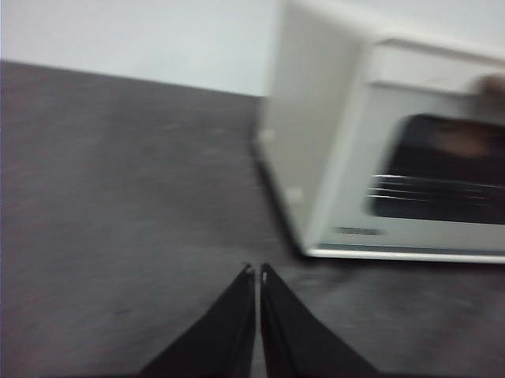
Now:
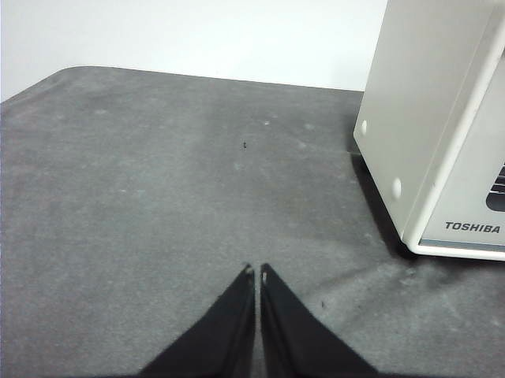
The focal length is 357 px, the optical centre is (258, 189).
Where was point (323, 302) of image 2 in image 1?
hidden
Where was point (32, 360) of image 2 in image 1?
out of view
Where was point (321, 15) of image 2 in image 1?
[226, 22]
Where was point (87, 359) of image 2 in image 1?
out of view
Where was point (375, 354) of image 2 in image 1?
hidden
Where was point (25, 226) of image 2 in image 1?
out of view
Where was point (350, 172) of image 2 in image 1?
[256, 178]
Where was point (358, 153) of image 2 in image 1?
[263, 159]
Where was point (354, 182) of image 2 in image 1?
[260, 188]
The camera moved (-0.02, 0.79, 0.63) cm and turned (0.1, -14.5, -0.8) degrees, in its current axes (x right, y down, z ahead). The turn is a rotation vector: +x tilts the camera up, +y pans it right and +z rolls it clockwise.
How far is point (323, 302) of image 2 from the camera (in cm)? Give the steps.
In image 1: hidden, so can't triangulate
Depth by eye: about 25.8 cm
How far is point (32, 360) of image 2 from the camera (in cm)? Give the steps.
In image 1: out of view, so can't triangulate
Depth by eye: about 20.7 cm
